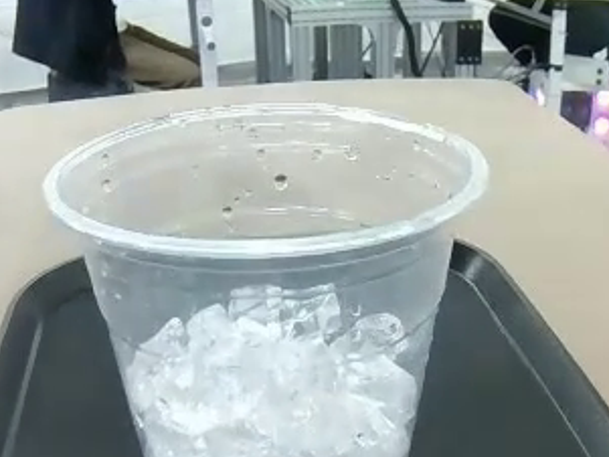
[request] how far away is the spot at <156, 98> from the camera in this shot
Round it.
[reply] It's about 76 cm away.
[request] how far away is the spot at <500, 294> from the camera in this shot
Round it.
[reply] It's about 38 cm away.
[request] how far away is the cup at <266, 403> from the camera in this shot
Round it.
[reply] It's about 14 cm away.
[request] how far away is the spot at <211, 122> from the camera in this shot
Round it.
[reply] It's about 18 cm away.
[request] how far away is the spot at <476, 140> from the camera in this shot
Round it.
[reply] It's about 64 cm away.
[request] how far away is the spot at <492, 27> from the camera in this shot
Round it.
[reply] It's about 293 cm away.
